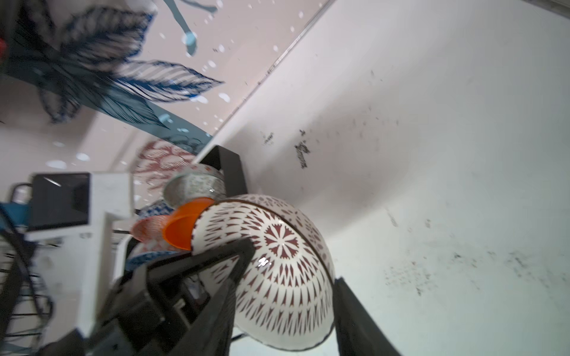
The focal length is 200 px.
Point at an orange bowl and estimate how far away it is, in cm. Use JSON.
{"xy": [177, 231], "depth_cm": 33.9}
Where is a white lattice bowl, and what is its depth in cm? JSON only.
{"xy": [283, 292], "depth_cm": 17.7}
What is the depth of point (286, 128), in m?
0.37
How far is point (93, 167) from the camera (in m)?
0.54
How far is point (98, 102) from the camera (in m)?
0.43
